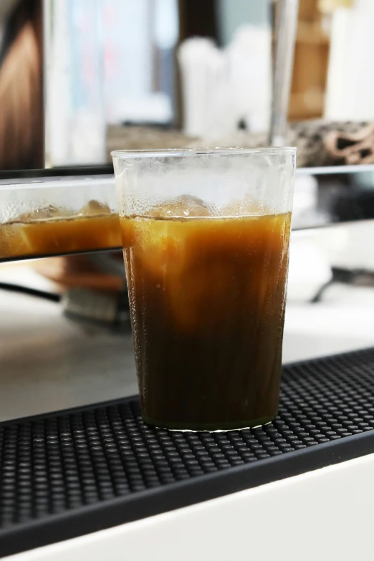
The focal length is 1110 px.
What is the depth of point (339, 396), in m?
0.538
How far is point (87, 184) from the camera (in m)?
0.539
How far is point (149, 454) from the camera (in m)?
0.465
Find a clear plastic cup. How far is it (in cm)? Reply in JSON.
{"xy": [206, 281], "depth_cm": 48.4}
